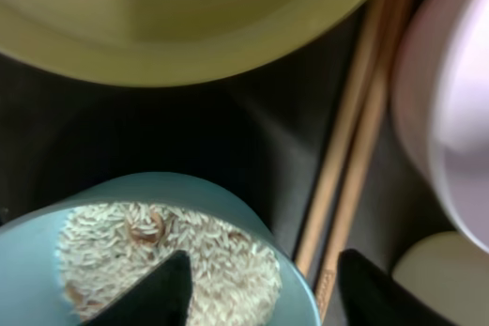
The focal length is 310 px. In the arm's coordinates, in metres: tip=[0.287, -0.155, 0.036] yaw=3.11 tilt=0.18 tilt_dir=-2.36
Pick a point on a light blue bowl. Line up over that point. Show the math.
Light blue bowl: pixel (10, 287)
Where the gripper would land: (249, 206)
Gap right in the image ~ -0.085 m
Gap up in the image ~ -0.014 m
Image right, in the arm's axes = (cos(yaw), sin(yaw)) = (cos(3.11), sin(3.11)) = (-1.000, 0.032)
Image up, in the arm's axes = (-sin(yaw), cos(yaw)) = (-0.032, -1.000)
Move = gap right * image right + gap up * image up = -0.085 * (-1.000, 0.032) + (-0.014) * (-0.032, -1.000) = (0.085, 0.011) m
Goal = tip + move = (0.287, -0.155) + (0.085, 0.011) = (0.372, -0.144) m
Distance to move = sqrt(0.085**2 + 0.011**2) = 0.086 m
Lined up already (within 0.02 m)? 0.086 >= 0.02, so no
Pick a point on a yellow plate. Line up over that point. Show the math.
Yellow plate: pixel (121, 36)
Where the gripper would land: (249, 206)
Gap right in the image ~ -0.044 m
Gap up in the image ~ 0.068 m
Image right, in the arm's axes = (cos(yaw), sin(yaw)) = (cos(3.11), sin(3.11)) = (-1.000, 0.032)
Image up, in the arm's axes = (-sin(yaw), cos(yaw)) = (-0.032, -1.000)
Move = gap right * image right + gap up * image up = -0.044 * (-1.000, 0.032) + 0.068 * (-0.032, -1.000) = (0.042, -0.069) m
Goal = tip + move = (0.287, -0.155) + (0.042, -0.069) = (0.329, -0.224) m
Distance to move = sqrt(0.042**2 + (-0.069)**2) = 0.081 m
Lined up already (within 0.02 m)? 0.081 >= 0.02, so no
